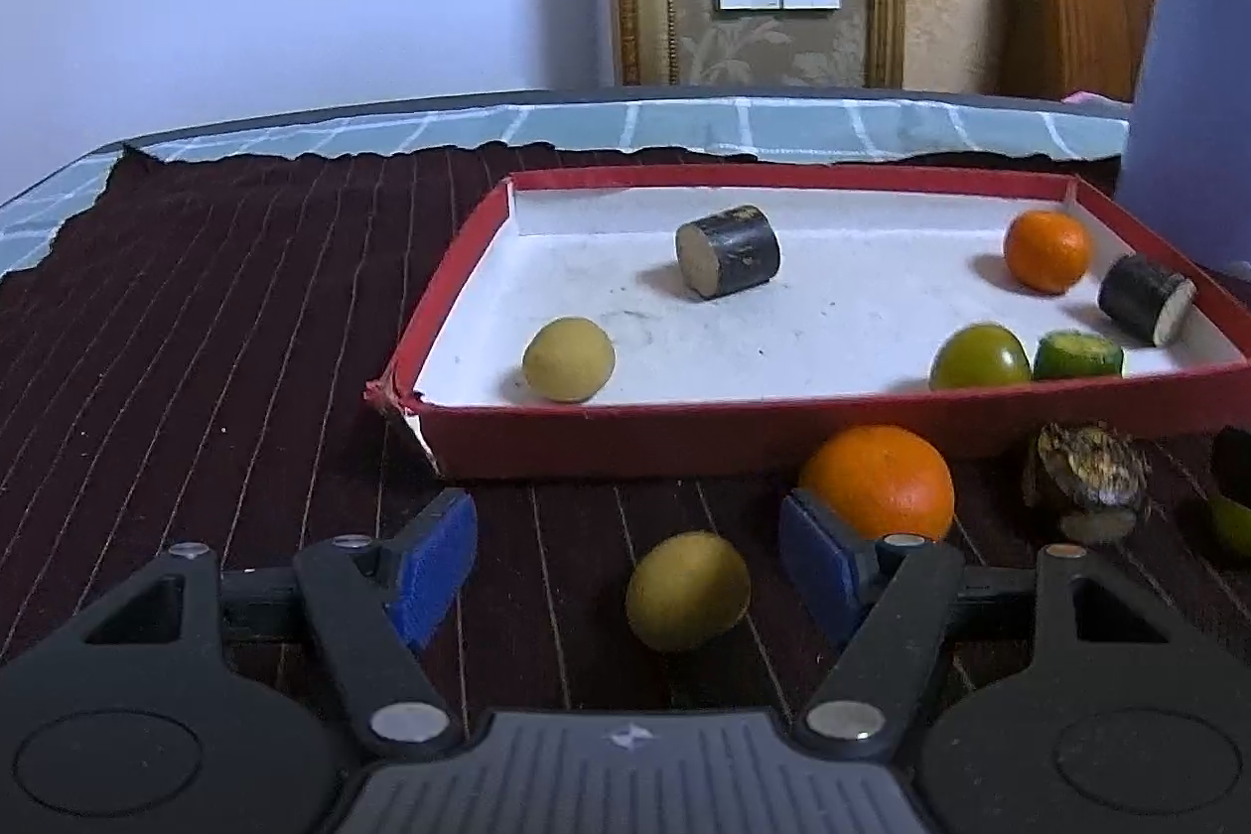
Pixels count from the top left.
<question>If the green fruit located at (986, 351) stays put and the round yellow fruit located at (567, 360) is nudged sideways toward it, is the round yellow fruit located at (567, 360) nudged right or left?</question>
<answer>right</answer>
<question>Which side should I shove the green fruit located at (986, 351) from, left or right, so it slides out of the frame across the closer side edge?</question>
<answer>left</answer>
